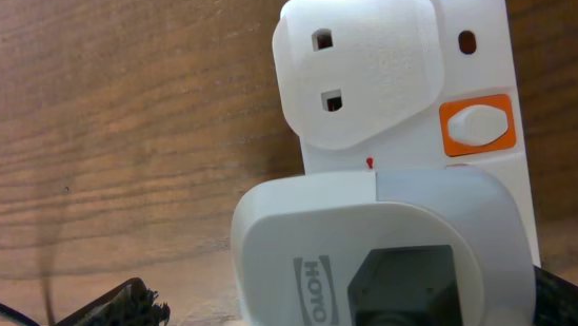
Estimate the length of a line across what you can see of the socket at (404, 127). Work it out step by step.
True size ≈ 6.4 cm
Edges: (301, 141), (520, 112)
Size in pixels = sqrt((520 - 301)^2 + (141 - 112)^2) = 221 px
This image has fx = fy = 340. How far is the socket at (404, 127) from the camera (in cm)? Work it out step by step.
Distance from the camera = focal length * true size / size in pixels = 340 * 6.4 / 221 = 9.8 cm
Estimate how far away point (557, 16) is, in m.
0.11
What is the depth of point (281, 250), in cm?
7.9
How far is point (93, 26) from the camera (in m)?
0.16
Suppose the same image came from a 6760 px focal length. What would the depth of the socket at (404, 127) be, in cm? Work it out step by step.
Distance from the camera = focal length * true size / size in pixels = 6760 * 6.4 / 221 = 195.8 cm
